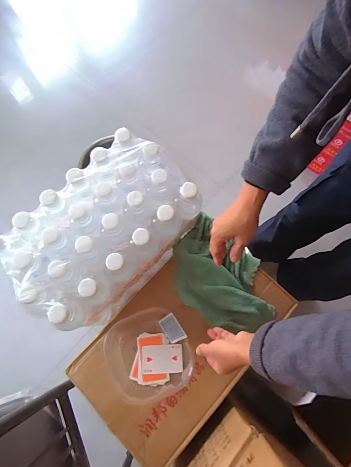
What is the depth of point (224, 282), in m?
0.617
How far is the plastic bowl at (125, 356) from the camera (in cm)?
57.8
